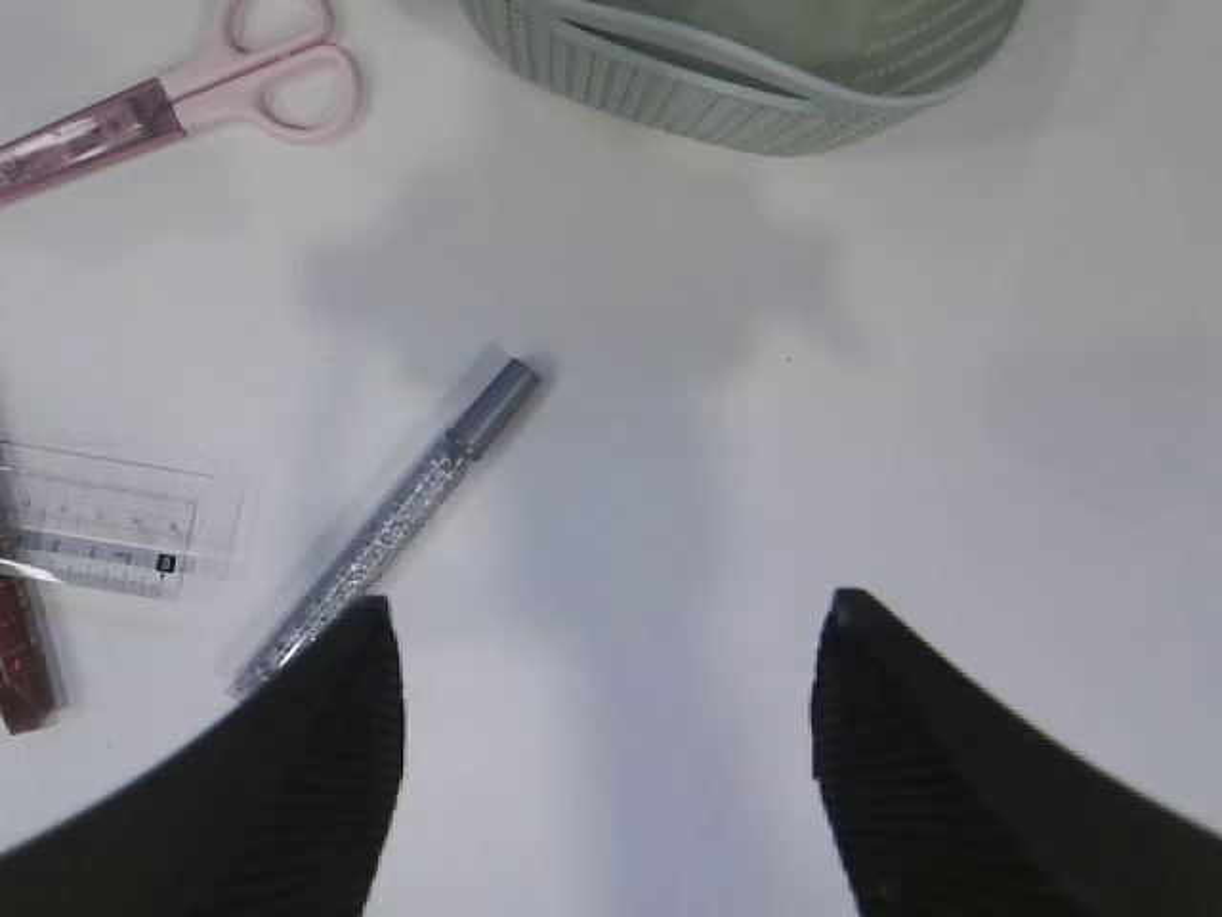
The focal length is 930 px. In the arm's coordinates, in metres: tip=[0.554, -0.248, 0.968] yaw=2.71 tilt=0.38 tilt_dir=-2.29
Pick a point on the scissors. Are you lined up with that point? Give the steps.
Scissors: at (226, 85)
Where the gripper would land: (533, 469)
Gap right in the image: about -0.090 m
Gap up in the image: about 0.116 m
Image right, in the arm's axes = (cos(yaw), sin(yaw)) = (cos(2.71), sin(2.71)) = (-0.908, 0.418)
Image up, in the arm's axes = (-sin(yaw), cos(yaw)) = (-0.418, -0.908)
Move = gap right * image right + gap up * image up = -0.090 * (-0.908, 0.418) + 0.116 * (-0.418, -0.908) = (0.033, -0.143) m
New position = tip + move = (0.554, -0.248) + (0.033, -0.143) = (0.587, -0.391) m
Distance to move = sqrt(0.033^2 + (-0.143)^2) = 0.147 m
Lined up (within 0.02 m)? 0.147 >= 0.02, so no
